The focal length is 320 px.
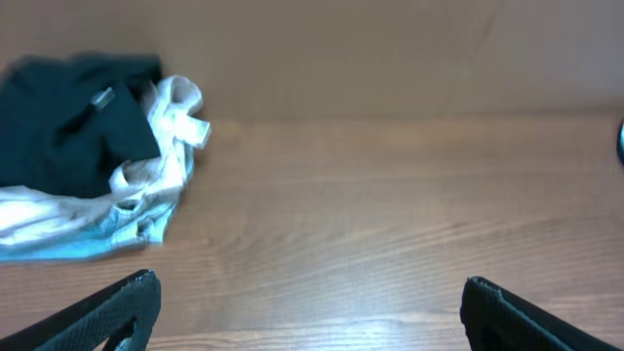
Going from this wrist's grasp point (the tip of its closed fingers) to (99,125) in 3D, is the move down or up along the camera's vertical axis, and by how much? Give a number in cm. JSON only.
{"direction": "up", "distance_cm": 9.1}

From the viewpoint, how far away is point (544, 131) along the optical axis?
0.63 m

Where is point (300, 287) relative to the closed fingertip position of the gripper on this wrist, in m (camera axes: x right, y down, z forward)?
(-0.014, 0.105, 0.301)

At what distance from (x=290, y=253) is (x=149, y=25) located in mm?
370

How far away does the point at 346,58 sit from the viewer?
0.52m

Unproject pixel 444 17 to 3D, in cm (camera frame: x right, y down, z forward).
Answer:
(19.8, -24.1, 47.5)

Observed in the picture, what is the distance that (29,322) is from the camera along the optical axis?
351 mm

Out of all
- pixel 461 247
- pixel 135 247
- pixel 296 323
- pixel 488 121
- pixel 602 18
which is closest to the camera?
pixel 296 323

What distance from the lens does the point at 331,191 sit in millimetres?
498

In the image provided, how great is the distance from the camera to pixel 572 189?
53.1 centimetres

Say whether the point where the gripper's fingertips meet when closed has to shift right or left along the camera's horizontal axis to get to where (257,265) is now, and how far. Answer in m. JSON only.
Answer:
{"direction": "left", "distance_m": 0.071}

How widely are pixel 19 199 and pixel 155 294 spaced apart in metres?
0.39

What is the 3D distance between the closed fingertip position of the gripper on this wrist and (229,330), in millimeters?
314

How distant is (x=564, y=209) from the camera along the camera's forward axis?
50.4 cm

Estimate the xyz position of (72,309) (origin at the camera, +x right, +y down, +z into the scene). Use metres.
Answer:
(-0.052, 0.029, 0.067)

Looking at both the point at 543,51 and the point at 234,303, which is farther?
the point at 543,51

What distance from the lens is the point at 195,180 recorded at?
495 mm

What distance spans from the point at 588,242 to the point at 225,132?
1.976ft

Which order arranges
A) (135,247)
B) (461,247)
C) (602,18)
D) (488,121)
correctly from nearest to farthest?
(135,247), (461,247), (602,18), (488,121)

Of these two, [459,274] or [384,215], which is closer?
[459,274]

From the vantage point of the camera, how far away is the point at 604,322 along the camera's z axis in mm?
390

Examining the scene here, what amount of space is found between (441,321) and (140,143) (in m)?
0.42

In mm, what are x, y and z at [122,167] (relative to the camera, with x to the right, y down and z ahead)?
(-229, -11, 378)

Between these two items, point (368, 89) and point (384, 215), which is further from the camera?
point (368, 89)

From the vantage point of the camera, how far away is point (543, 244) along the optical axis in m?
0.46

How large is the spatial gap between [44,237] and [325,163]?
1.274 feet

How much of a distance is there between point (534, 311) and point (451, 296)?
0.37 metres
